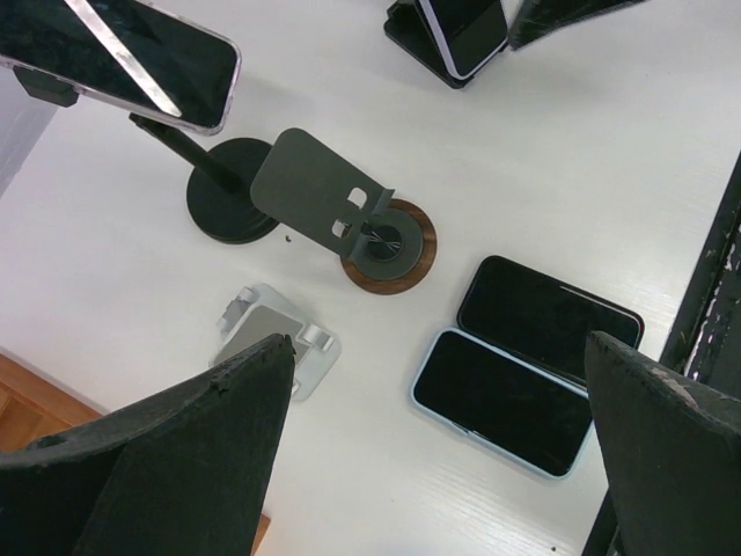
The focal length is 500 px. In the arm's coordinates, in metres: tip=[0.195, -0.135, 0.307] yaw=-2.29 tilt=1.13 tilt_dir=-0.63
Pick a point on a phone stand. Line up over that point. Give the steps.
Phone stand: pixel (314, 191)
Spot straight below the gripper: (499, 382)
Error right in the image ≈ -0.130 m
Error up in the image ≈ 0.139 m
Image right, in the arm's axes = (cos(yaw), sin(yaw)) = (cos(-2.29), sin(-2.29)) = (-0.659, -0.752)
Image up, in the arm's axes = (-sin(yaw), cos(yaw)) = (0.752, -0.659)
Move = error right × image right + error up × image up = -0.130 × (-0.659, -0.752) + 0.139 × (0.752, -0.659) = (0.190, 0.006) m
New position = tip + move = (0.195, -0.135) + (0.190, 0.006) = (0.385, -0.129) m
Distance to move = √(0.190² + 0.006²) = 0.190 m
Lined up before moving (within 0.02 m)? 0.190 ≥ 0.02, so no
